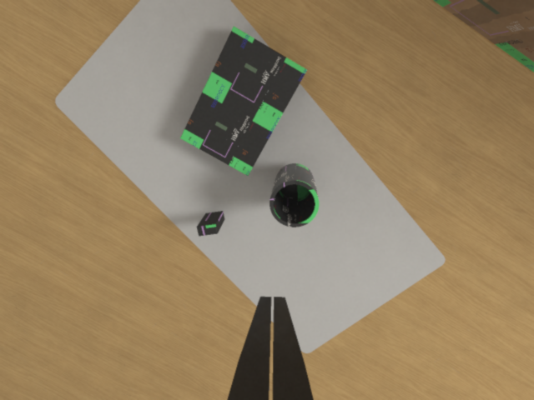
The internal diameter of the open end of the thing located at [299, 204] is 47 mm.
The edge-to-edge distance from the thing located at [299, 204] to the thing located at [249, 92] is 33 mm.
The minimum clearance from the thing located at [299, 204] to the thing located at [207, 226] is 81 mm.
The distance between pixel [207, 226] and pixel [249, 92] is 175 mm.
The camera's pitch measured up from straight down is 19°.
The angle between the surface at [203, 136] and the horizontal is 0°.
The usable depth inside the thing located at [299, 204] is 89 mm.
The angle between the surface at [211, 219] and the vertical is 0°.
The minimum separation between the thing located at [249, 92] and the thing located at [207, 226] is 73 mm.
